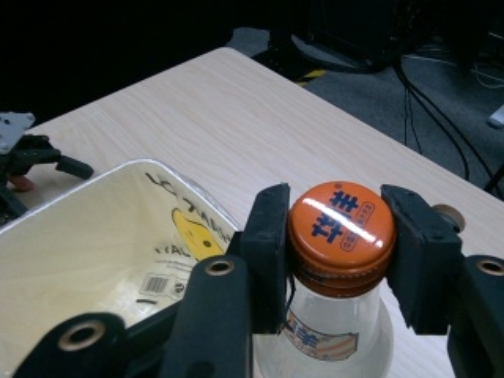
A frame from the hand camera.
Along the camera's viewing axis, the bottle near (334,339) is 0.10 meters out.
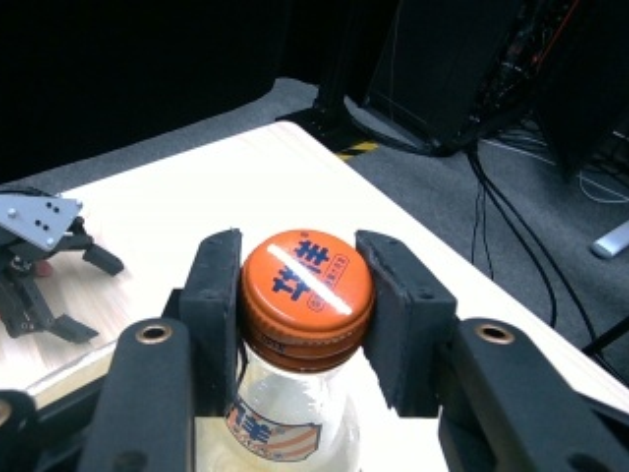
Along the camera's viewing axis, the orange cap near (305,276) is 0.09 meters out.
